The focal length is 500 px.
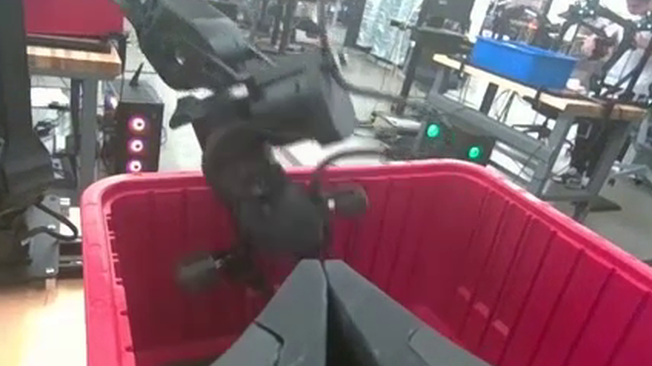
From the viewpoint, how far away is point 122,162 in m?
2.694

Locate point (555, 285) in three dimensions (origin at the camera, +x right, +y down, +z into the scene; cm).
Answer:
(22.7, 10.2, 51.4)

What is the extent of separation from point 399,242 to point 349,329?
550 mm

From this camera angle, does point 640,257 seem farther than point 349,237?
Yes

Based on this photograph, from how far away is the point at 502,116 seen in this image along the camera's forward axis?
12.832 feet

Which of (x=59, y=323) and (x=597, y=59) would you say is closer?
(x=59, y=323)

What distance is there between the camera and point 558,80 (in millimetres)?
3280

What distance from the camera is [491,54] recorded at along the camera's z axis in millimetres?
3441

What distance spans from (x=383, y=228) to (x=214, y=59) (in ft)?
0.983

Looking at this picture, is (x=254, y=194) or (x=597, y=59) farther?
(x=597, y=59)

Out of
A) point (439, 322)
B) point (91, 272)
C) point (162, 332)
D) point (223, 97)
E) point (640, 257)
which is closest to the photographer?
point (91, 272)

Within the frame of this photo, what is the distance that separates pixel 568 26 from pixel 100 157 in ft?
10.122

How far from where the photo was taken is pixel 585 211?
3.587 meters

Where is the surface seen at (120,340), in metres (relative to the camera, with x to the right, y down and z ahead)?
(-0.120, 0.092, 0.279)

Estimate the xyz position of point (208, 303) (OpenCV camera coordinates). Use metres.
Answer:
(-0.127, 0.130, 0.525)

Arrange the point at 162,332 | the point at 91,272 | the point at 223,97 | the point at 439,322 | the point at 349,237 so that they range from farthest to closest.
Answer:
the point at 439,322
the point at 349,237
the point at 162,332
the point at 223,97
the point at 91,272

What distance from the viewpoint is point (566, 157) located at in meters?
3.592

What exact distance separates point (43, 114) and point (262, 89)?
3.075 metres

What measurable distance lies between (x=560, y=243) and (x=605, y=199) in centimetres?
407.2

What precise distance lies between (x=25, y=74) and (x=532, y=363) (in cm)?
63.1

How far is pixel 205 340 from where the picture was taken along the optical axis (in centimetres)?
53.7

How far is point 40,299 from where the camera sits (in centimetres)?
56.6

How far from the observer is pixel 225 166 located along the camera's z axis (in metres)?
0.424
